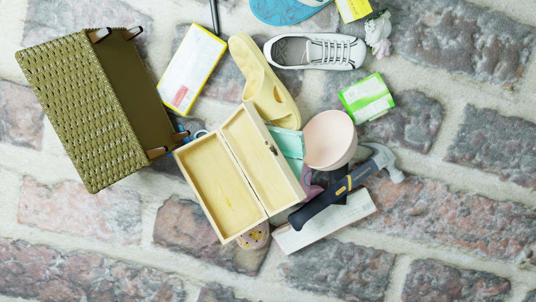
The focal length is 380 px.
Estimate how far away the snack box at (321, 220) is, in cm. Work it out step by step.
Opposite edges: (276, 245), (371, 197)
True size across the line of sight ≈ 27.7 cm
Apparent size = √((371 - 276)² + (245 - 197)²) = 106 px
Depth = focal length · true size / apparent size = 380 · 27.7 / 106 = 99.3 cm
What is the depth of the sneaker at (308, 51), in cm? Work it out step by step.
Opposite edges: (263, 49), (366, 52)
True size across the line of sight ≈ 23.6 cm
Apparent size = √((366 - 263)² + (52 - 49)²) = 103 px
Depth = focal length · true size / apparent size = 380 · 23.6 / 103 = 87.1 cm
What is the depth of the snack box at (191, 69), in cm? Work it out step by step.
Opposite edges: (211, 32), (167, 106)
True size across the line of sight ≈ 20.3 cm
Apparent size = √((211 - 167)² + (106 - 32)²) = 86 px
Depth = focal length · true size / apparent size = 380 · 20.3 / 86 = 89.7 cm
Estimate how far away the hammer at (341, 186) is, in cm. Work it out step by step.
Opposite edges: (287, 218), (395, 166)
True size across the line of sight ≈ 29.2 cm
Apparent size = √((395 - 287)² + (218 - 166)²) = 120 px
Depth = focal length · true size / apparent size = 380 · 29.2 / 120 = 92.5 cm
